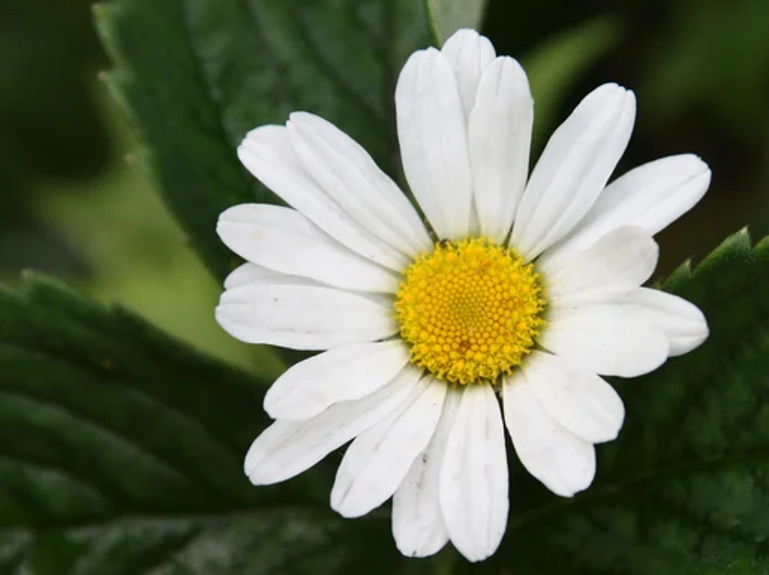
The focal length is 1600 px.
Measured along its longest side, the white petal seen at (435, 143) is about 1.9 cm.
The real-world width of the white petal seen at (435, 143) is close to 0.7 cm.
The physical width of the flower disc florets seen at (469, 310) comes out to 1.5 cm.
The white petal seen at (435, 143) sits 15.7 cm from the camera.
